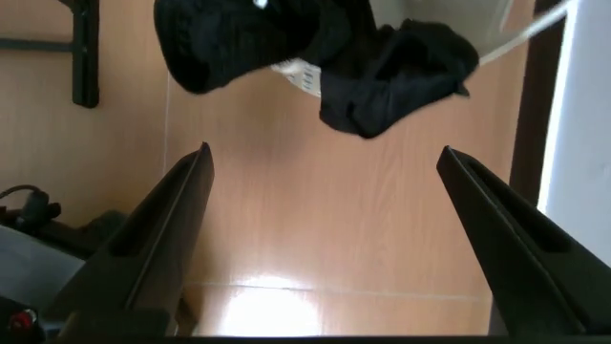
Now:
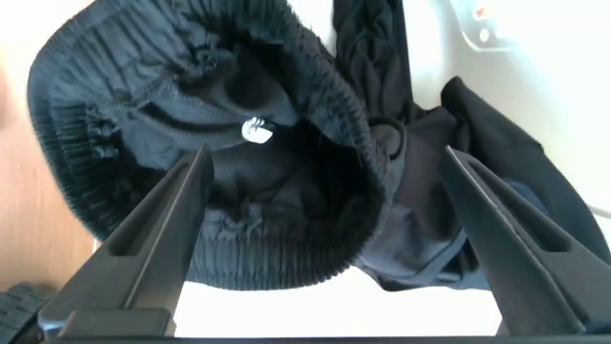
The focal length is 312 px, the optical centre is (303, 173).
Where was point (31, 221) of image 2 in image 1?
[123, 173]
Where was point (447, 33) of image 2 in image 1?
out of view
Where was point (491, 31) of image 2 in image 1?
out of view
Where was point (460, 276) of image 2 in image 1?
[396, 75]
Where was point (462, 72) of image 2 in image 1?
[416, 15]
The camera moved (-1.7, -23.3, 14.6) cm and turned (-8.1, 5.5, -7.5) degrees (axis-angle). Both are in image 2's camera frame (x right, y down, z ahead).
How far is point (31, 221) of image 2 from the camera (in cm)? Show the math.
Match in image 1: (123, 173)
Lens distortion: small
Corrected for the turn = (123, 173) rotated by (8.1, -5.5, 7.5) degrees = (82, 100)
Disparity in y = 100 - 221 = -121 px
Pixels from centre = 100 - 173 = -73 px
Depth = (focal length * move down - pixels from centre * move ahead) / disparity = (312 * (-23.3) - (-73) * 14.6) / (-121) = (-7269.6 - (-1065.8)) / (-121) = -6203.8 / (-121) = 51.3 cm
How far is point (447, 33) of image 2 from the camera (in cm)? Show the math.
Match in image 1: out of view, so can't triangulate
Depth by eye: about 46.8 cm
